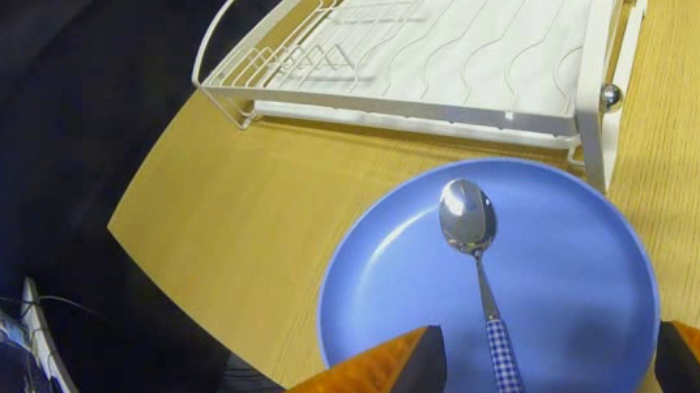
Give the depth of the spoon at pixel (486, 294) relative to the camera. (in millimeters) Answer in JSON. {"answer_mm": 220}
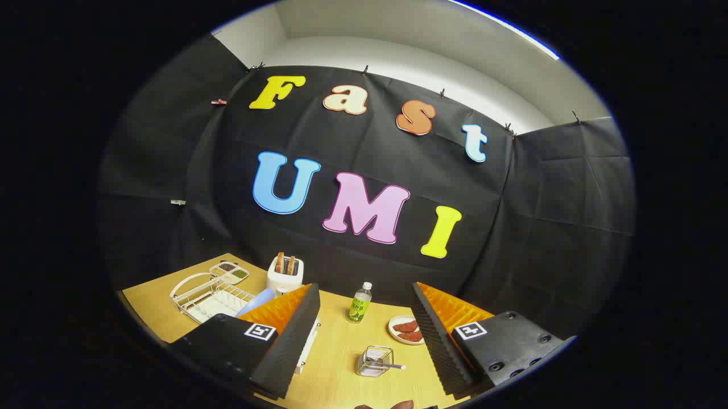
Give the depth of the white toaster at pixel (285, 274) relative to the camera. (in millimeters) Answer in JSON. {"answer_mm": 569}
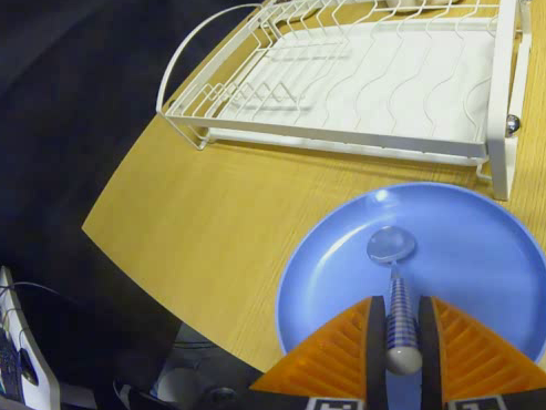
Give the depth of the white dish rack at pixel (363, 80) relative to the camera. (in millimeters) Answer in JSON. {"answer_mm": 379}
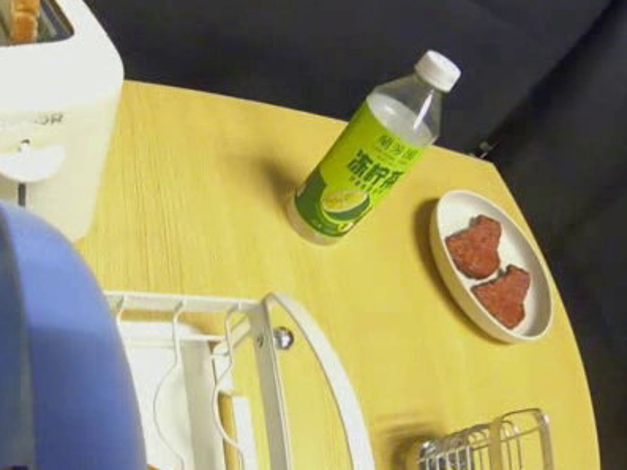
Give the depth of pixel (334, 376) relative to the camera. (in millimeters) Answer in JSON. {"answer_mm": 230}
